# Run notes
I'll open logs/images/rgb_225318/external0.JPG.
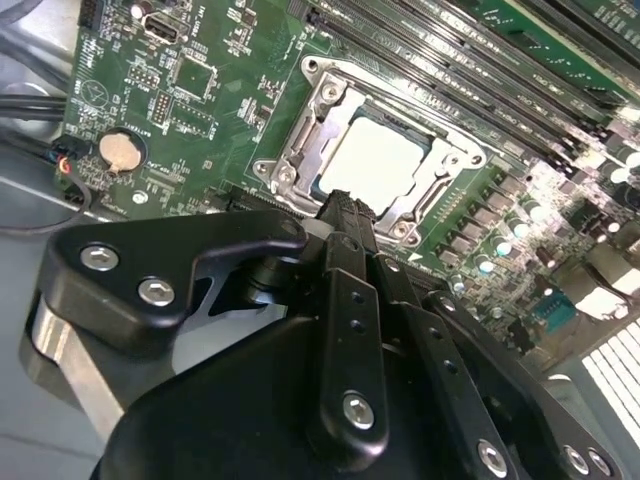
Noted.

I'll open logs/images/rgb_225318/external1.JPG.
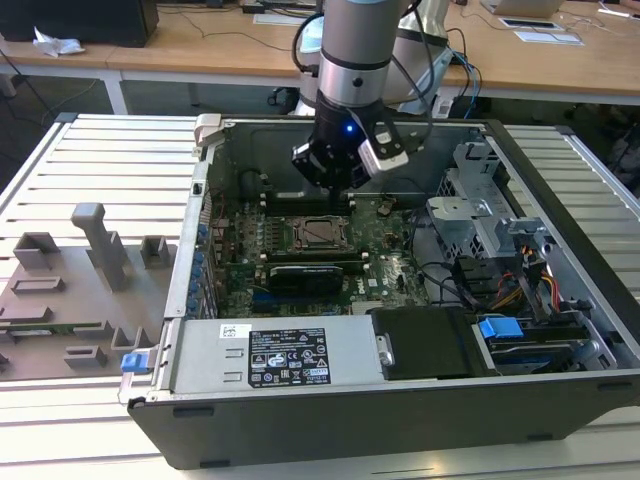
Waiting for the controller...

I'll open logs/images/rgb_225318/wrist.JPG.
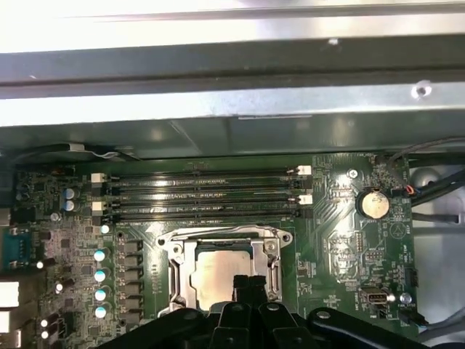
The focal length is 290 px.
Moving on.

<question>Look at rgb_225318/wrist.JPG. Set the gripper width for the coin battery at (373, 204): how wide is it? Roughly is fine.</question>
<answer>24 millimetres</answer>
